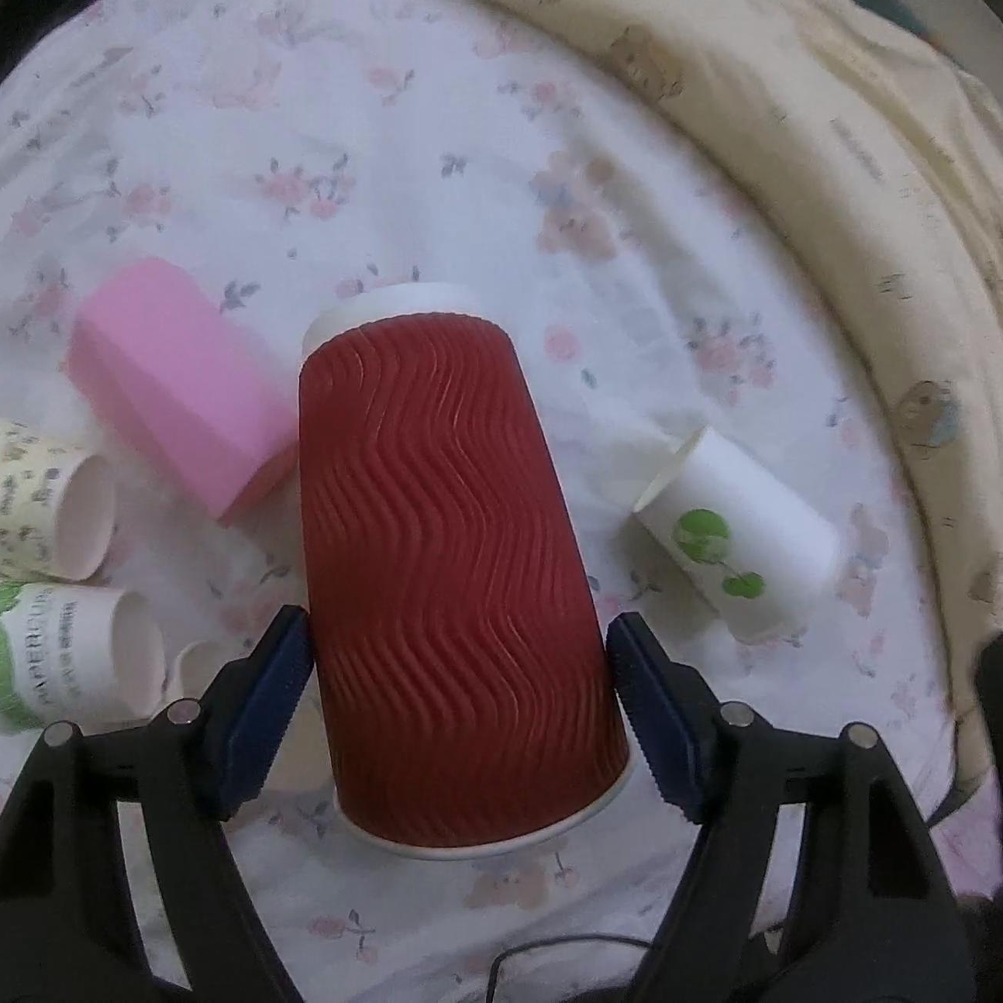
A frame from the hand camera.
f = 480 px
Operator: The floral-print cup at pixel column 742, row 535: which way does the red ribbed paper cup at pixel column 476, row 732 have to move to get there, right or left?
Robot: right
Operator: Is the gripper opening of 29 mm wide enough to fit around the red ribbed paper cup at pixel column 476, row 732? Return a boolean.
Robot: False
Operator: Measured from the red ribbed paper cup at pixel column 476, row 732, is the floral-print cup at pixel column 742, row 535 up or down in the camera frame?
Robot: up
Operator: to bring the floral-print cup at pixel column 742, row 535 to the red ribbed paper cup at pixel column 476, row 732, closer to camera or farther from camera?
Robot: closer
